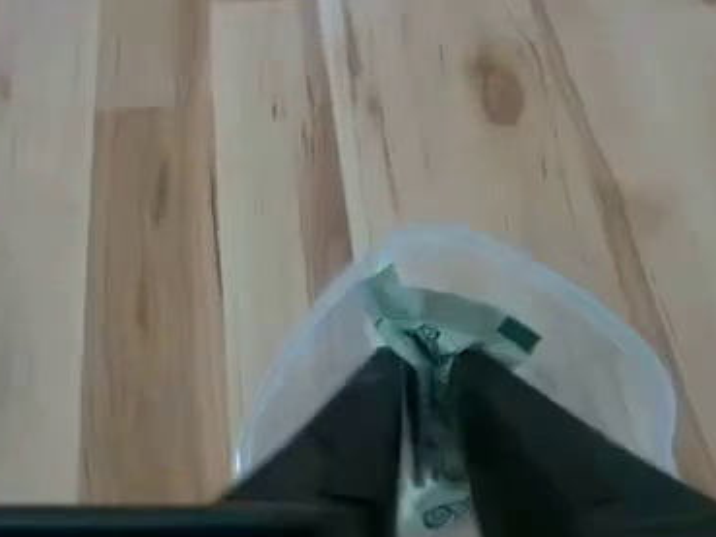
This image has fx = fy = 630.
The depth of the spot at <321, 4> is 0.262 meters.
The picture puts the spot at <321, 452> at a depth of 0.069 meters.
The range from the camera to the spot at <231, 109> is 0.241 meters.
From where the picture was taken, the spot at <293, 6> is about 0.262 meters away.
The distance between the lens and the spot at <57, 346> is 0.202 meters.
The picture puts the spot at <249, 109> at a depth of 0.241 meters.
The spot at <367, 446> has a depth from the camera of 0.071 meters.
